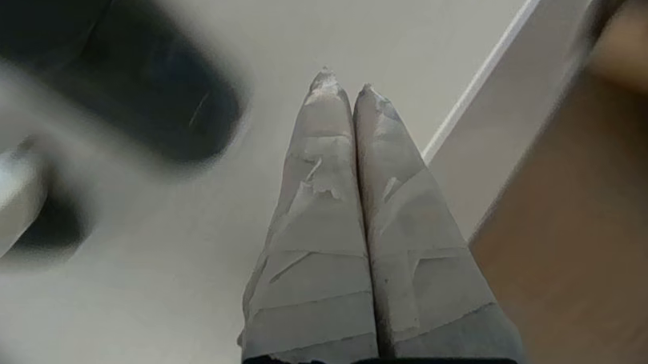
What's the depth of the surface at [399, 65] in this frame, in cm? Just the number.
49.3

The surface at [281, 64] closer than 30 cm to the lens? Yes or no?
no

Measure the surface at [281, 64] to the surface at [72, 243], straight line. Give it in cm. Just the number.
26.9

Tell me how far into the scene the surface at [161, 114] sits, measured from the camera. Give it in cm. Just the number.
40.6

